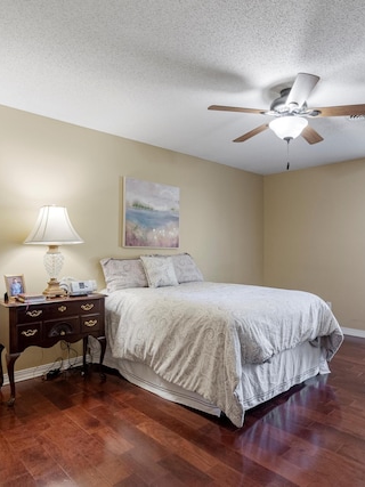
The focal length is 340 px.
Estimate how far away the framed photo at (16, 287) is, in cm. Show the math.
Edges: (14, 274), (14, 298)
Physical size ≈ 18.8 cm
Apparent size = 298 - 274 = 24 px
Distance from the camera = focal length × physical size / apparent size = 340 × 18.8 / 24 = 266.3 cm
